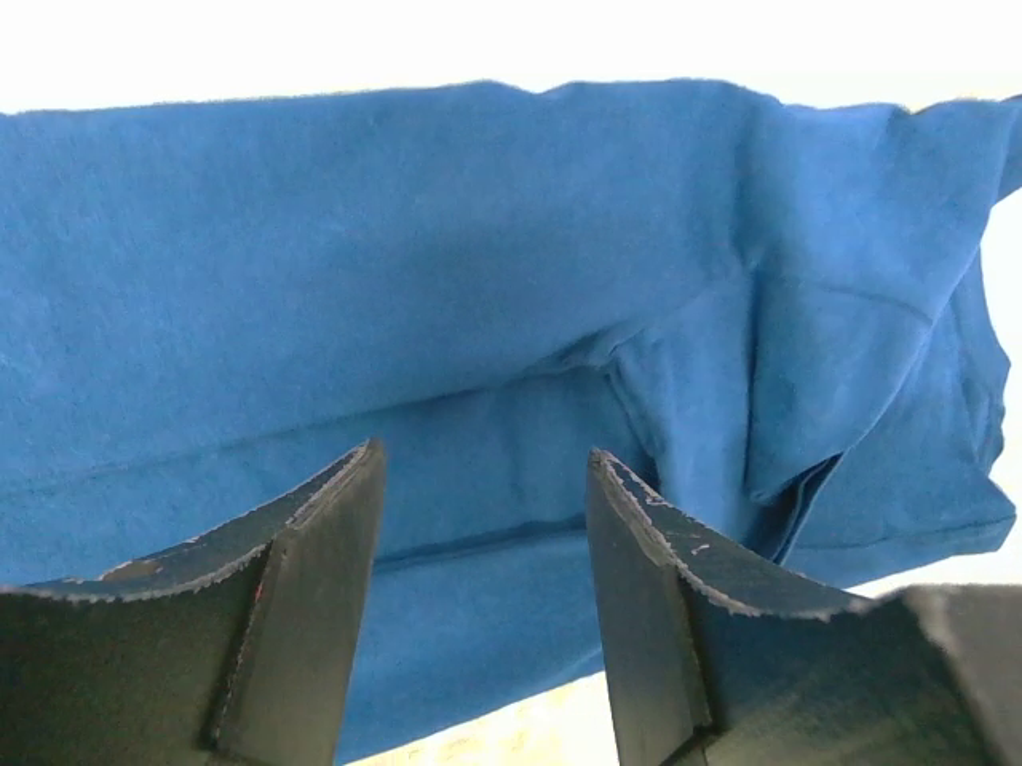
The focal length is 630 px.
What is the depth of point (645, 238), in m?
0.23
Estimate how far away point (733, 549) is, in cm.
8.8
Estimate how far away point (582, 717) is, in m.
0.28
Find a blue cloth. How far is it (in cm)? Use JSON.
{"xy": [714, 283], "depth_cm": 24.2}
